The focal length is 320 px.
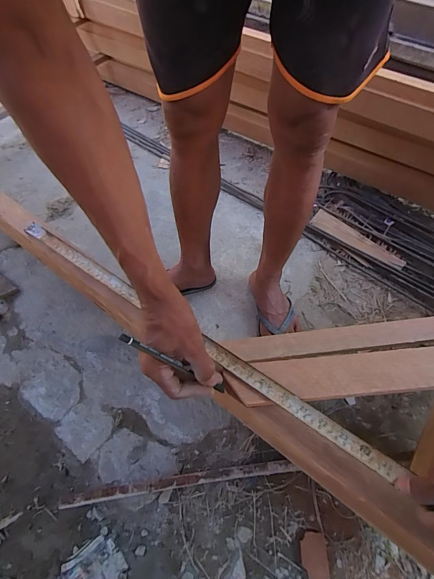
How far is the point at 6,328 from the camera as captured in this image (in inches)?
34.00

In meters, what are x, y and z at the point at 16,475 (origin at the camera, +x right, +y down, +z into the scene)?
(-0.433, 0.401, 0.689)

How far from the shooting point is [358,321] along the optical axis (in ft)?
2.89

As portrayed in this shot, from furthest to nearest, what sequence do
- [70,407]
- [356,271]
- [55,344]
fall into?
[356,271] > [55,344] > [70,407]

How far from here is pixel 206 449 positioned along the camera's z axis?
0.70 meters

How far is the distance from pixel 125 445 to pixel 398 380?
1.909 feet

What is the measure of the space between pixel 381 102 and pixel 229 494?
103.2cm

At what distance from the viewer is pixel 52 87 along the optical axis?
0.27 metres

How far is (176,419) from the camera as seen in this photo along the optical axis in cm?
73.5

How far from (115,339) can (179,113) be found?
0.56 meters

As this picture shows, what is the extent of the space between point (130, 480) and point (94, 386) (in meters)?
0.23

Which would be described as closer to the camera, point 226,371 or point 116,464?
point 226,371

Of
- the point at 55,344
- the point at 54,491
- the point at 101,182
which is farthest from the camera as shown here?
the point at 55,344

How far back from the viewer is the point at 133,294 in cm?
47.8

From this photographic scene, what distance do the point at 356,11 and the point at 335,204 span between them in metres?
0.65

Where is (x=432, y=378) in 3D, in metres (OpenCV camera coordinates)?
(0.269, 0.111, 0.397)

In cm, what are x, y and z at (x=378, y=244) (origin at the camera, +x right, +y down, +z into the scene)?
(48.3, -13.5, 95.3)

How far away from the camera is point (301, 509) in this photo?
0.66 meters

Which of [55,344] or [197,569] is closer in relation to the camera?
[197,569]

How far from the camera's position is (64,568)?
23.81 inches

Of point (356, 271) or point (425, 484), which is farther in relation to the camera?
point (356, 271)

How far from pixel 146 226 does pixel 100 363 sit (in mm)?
569

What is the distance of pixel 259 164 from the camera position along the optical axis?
3.931ft
